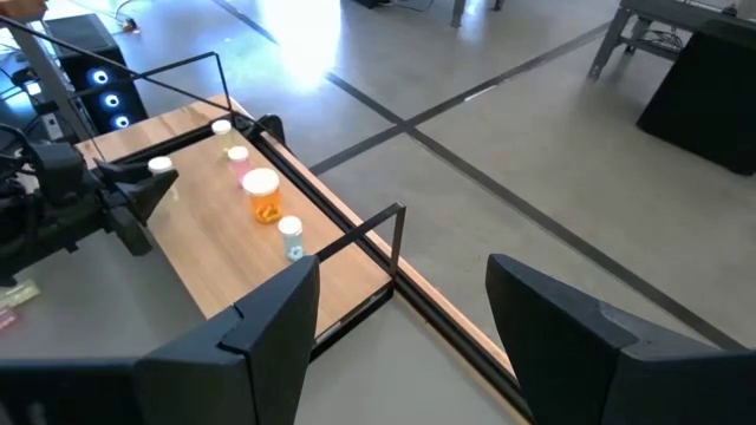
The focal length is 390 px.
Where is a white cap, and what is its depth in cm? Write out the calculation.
Position in the image: (261, 178)
Edges: (242, 181), (278, 181)
Apparent size = 278 - 242 = 36 px
Real size ≈ 4.4 cm
Depth = focal length · real size / apparent size = 390 · 4.4 / 36 = 47.7 cm
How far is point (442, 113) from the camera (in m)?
2.269
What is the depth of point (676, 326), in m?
1.388
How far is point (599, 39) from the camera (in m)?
3.048
